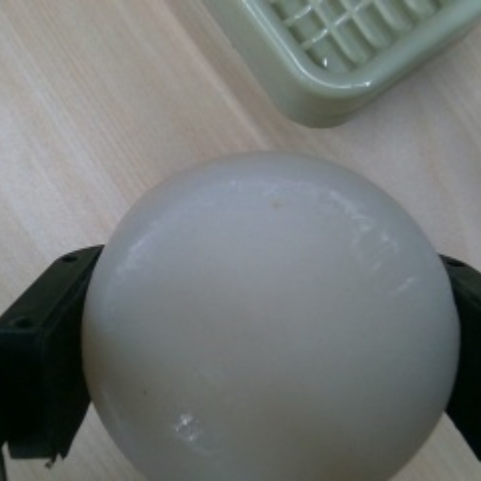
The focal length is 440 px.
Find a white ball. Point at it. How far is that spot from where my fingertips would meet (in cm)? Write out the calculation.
Where the fingertips would meet: at (245, 273), depth: about 11.2 cm
White ball: at (273, 331), depth: about 6.9 cm
Forward = object depth - fingertip depth = 6.9 - 11.2 = -4.3 cm
Right of the fingertips: about 0.1 cm
Down from the fingertips: about 0.6 cm
Total distance = sqrt(forward^2 + right^2 + down^2) = sqrt((-4.3)^2 + 0.1^2 + 0.6^2) = 4.3 cm
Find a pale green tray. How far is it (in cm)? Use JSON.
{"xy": [329, 51], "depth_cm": 14.9}
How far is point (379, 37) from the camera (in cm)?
14.5
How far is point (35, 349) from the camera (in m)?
0.07
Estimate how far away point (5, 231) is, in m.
0.17
